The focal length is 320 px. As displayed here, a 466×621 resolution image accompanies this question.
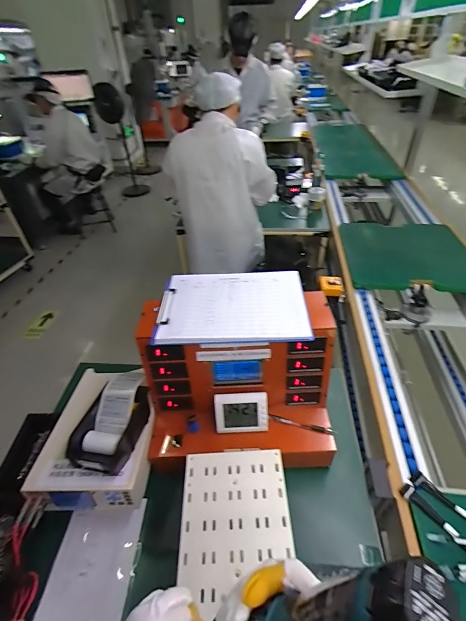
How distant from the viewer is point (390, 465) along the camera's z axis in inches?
27.37

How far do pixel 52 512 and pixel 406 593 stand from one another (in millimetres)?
720

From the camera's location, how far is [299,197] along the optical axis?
6.278 ft

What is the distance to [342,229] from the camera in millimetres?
1536

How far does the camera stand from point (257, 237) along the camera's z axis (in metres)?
1.560

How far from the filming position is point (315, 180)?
174.8 centimetres

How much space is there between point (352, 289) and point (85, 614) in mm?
1104

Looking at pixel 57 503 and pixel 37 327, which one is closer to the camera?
pixel 57 503

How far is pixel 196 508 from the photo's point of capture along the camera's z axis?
1.750ft

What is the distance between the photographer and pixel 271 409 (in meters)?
0.753

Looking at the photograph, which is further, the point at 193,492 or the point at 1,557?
the point at 1,557

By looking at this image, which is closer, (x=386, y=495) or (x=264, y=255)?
(x=386, y=495)

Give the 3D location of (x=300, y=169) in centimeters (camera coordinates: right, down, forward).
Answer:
(41.0, -85.5, 193.9)

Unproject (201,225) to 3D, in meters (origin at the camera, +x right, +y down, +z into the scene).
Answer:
(-0.135, -0.369, 1.385)

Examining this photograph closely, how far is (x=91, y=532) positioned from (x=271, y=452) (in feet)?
1.316

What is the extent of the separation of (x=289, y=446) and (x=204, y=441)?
7.40 inches

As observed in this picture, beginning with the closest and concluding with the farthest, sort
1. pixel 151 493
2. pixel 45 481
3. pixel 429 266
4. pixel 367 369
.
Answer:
pixel 45 481, pixel 151 493, pixel 367 369, pixel 429 266

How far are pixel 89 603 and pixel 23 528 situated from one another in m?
0.182

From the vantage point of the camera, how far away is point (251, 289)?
0.720 m

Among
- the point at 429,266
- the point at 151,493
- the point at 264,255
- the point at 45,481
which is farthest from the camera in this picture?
the point at 264,255

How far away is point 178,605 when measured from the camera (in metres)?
0.353

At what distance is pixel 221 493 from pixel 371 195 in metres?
2.174

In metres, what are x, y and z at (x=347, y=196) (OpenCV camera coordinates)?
(0.758, -0.758, 2.134)
